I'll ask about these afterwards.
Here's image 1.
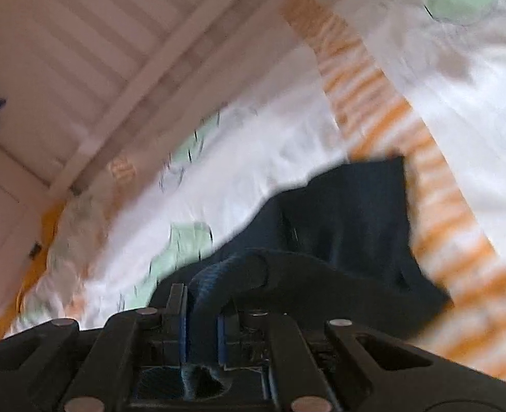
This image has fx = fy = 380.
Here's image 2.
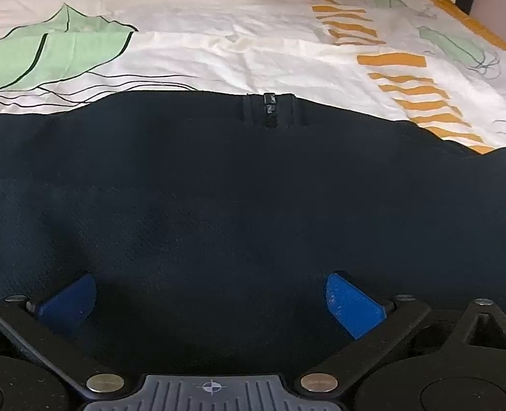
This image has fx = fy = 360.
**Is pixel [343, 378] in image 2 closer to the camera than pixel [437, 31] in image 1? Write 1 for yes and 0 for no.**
1

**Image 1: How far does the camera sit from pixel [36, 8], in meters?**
1.057 metres.

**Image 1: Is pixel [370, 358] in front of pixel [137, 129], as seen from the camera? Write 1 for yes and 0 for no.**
1

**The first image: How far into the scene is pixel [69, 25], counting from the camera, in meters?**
1.113 metres.

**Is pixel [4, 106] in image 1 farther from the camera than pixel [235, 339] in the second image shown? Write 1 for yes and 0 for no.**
1

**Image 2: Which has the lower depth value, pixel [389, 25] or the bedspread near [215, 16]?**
The bedspread near [215, 16].

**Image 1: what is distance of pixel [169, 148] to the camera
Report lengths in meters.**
1.126 metres.

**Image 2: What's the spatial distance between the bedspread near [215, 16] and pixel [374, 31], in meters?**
0.243 metres.

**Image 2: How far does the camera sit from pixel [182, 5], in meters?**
0.465 metres.

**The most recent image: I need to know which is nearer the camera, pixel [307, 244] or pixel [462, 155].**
Pixel [307, 244].

